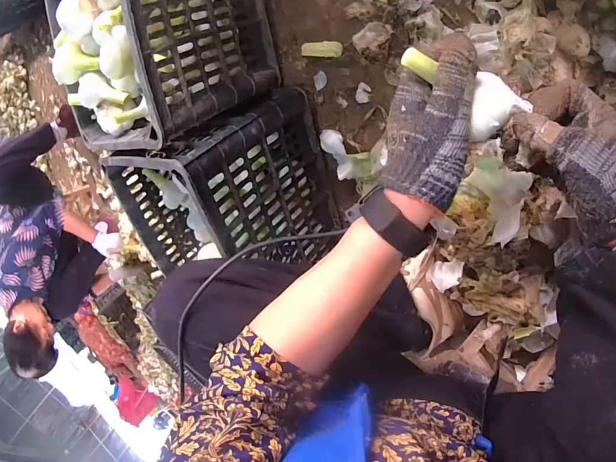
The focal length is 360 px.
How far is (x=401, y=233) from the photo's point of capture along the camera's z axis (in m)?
0.248

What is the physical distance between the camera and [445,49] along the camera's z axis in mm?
210

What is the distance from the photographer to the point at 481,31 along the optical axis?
0.969ft

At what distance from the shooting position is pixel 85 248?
1200 millimetres

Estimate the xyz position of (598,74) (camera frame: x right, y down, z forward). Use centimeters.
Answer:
(28.2, -15.8, 24.7)

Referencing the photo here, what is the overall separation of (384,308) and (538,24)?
1.252 ft

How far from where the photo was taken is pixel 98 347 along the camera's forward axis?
2.376 m

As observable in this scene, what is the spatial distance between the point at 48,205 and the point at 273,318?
3.745 ft

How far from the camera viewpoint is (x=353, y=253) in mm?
250

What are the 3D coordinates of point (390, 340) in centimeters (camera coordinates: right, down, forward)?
(10.6, 14.4, 45.2)

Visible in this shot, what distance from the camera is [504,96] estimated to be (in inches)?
8.47

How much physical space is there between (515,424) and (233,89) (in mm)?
484

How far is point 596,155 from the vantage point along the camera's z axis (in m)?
0.164

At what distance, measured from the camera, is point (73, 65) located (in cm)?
39.6

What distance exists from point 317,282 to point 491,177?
0.213m

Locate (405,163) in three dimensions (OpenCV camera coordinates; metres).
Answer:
(0.064, -0.045, 0.232)
